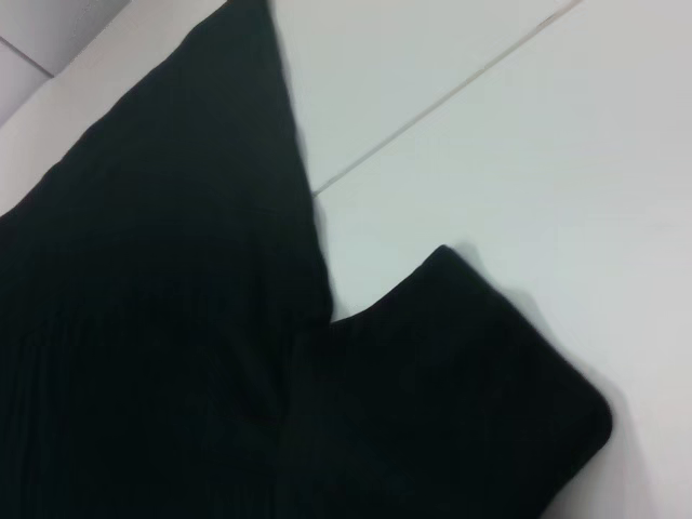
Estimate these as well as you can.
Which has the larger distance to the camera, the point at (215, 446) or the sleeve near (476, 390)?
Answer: The point at (215, 446)
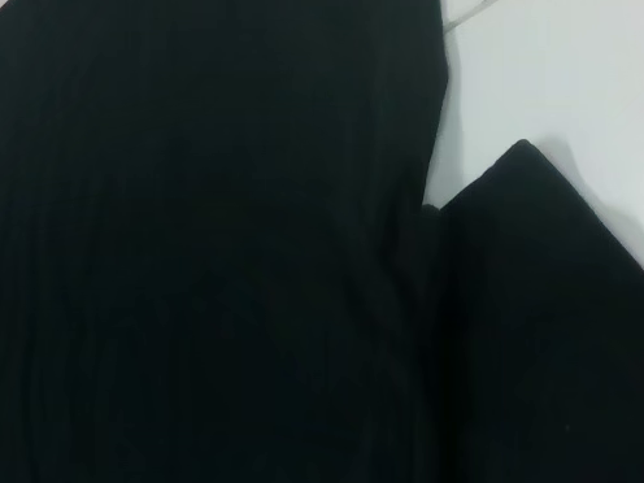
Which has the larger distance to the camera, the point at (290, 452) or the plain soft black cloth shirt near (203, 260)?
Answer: The plain soft black cloth shirt near (203, 260)
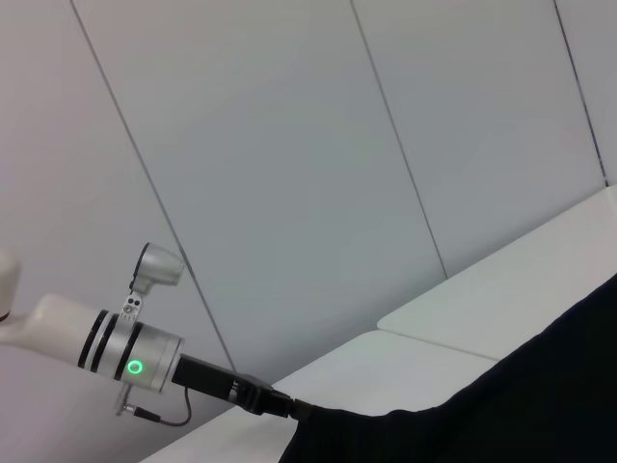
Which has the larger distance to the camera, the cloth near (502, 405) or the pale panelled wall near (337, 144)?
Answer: The pale panelled wall
